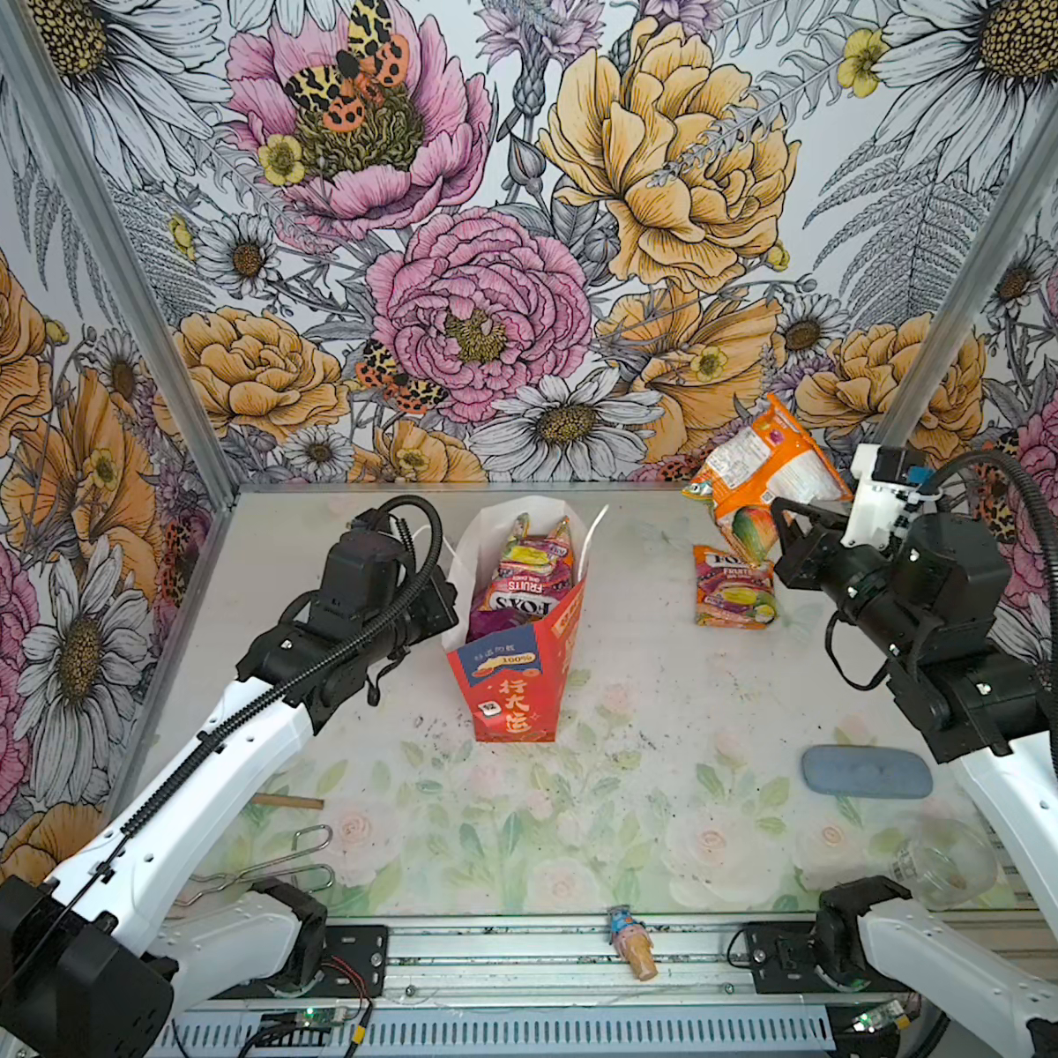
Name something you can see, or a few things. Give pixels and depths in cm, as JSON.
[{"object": "red white paper bag", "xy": [513, 683], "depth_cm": 81.5}, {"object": "purple snack bag", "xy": [480, 621], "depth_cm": 89.6}, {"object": "colourful candy snack bag", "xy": [533, 572], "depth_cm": 85.7}]
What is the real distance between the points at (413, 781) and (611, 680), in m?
0.316
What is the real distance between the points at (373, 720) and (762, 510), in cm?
59.9
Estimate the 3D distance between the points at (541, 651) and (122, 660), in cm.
62.8
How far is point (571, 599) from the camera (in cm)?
77.3
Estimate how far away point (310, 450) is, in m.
1.221
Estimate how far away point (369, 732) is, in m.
0.943
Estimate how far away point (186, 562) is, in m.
1.146
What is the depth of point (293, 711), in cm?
50.2
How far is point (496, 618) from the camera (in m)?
0.892
